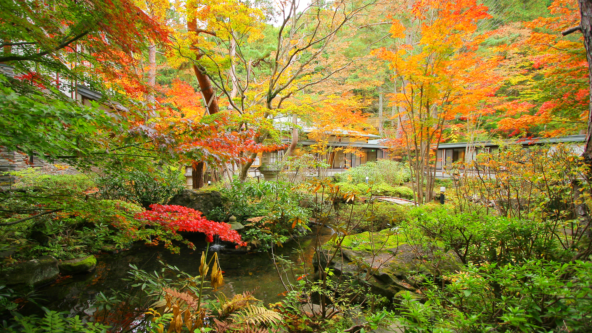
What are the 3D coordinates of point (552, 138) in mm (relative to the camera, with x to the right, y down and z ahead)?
(11431, -1227, 10906)

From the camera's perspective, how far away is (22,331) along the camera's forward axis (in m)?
1.82

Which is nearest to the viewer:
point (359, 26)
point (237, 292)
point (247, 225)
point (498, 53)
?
point (237, 292)

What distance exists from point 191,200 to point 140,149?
4664 millimetres

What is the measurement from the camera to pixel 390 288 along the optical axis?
347cm

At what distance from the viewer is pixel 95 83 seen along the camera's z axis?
9.66 ft

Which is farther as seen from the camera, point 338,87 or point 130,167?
point 338,87

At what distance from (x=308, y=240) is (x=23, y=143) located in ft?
21.4

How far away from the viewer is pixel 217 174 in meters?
11.4

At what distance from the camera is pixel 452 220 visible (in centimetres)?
255

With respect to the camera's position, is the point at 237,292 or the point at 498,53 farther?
the point at 498,53

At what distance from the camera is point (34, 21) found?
2430 mm

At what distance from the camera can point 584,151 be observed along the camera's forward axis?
2.76 m

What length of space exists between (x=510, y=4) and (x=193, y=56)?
805 inches

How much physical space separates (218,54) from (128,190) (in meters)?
6.68

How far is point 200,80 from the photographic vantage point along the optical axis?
775 centimetres

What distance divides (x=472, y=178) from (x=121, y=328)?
7519 mm

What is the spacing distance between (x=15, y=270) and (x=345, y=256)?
205 inches

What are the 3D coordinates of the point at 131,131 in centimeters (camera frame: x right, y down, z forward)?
(-157, -33, 233)

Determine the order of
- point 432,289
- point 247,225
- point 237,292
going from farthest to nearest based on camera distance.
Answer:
1. point 247,225
2. point 237,292
3. point 432,289

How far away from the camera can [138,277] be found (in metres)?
2.75

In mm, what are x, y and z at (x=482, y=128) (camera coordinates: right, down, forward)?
(11244, -2300, 14742)

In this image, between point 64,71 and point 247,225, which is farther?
point 247,225
